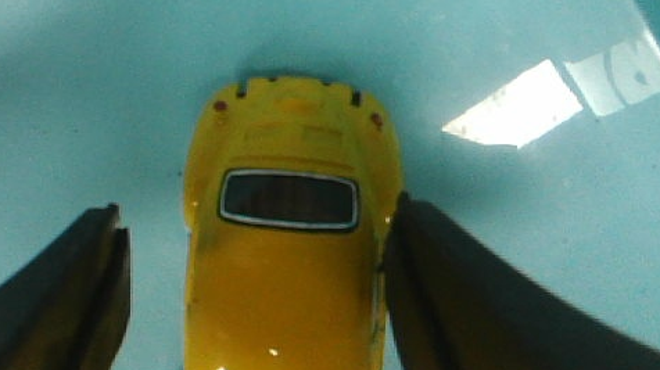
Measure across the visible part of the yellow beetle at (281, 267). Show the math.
Physical size ~ 3.4 cm
Endpoints: (188, 263), (379, 272)
Size in the image = sqrt((379 - 188)**2 + (272 - 263)**2) = 191 px
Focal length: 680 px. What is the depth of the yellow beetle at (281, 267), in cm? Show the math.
Distance from the camera = focal length * physical size / size in the image = 680 * 3.4 / 191 = 12.1 cm
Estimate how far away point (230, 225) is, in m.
0.120
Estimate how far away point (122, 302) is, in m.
0.117
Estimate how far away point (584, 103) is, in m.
0.154
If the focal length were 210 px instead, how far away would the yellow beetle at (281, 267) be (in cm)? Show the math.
Distance from the camera = focal length * physical size / size in the image = 210 * 3.4 / 191 = 3.7 cm
